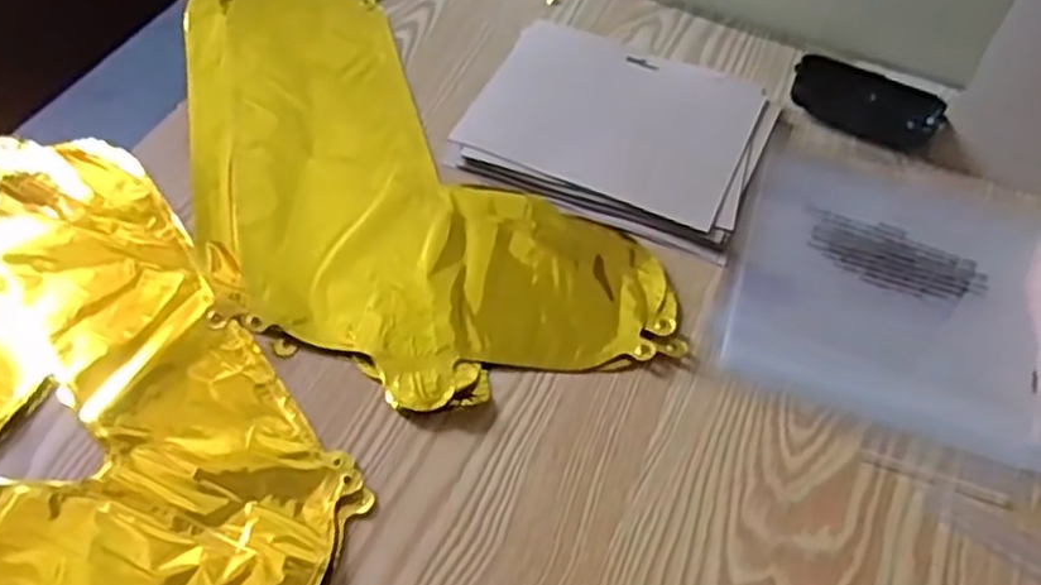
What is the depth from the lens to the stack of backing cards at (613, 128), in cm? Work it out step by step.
Opposite edges: (486, 82), (750, 180)
True size across the view ≈ 20.4 cm
Size in the image = √((750 - 486)² + (180 - 82)²) = 282 px
Focal length ≈ 850 px
Depth = focal length × true size / size in the image = 850 × 20.4 / 282 = 61.5 cm
